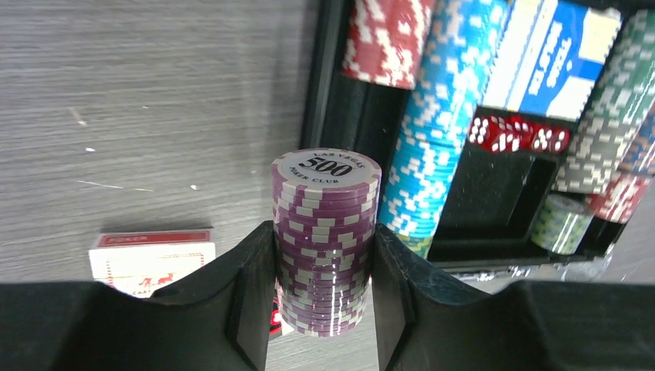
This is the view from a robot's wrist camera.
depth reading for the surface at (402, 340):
8.2 centimeters.
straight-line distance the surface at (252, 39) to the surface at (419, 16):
8.7 centimeters.
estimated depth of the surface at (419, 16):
15.2 centimeters.
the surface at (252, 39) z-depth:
17.9 centimeters.
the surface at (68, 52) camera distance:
15.8 centimeters.
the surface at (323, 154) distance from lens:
13.1 centimeters.
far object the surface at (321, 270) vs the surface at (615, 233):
The surface at (615, 233).
